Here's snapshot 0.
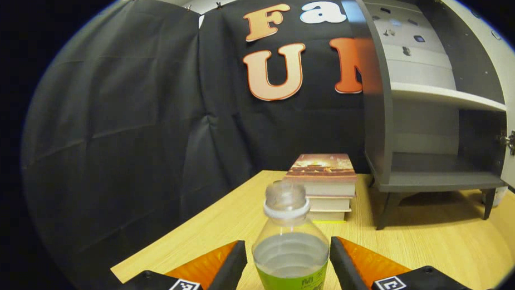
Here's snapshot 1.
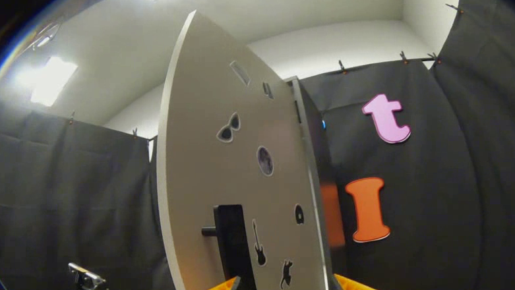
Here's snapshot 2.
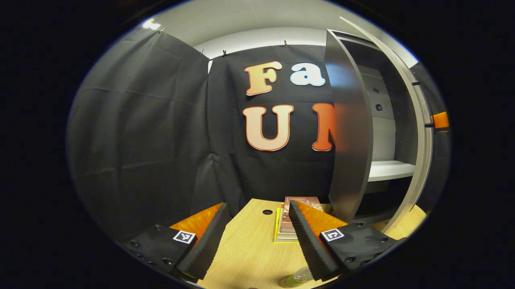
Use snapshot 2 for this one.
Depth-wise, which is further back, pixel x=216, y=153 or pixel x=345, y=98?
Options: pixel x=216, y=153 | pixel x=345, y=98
pixel x=216, y=153

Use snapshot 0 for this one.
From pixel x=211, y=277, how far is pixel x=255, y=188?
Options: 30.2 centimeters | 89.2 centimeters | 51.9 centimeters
51.9 centimeters

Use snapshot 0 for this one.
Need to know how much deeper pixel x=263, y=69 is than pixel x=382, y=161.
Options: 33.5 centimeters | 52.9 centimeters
52.9 centimeters

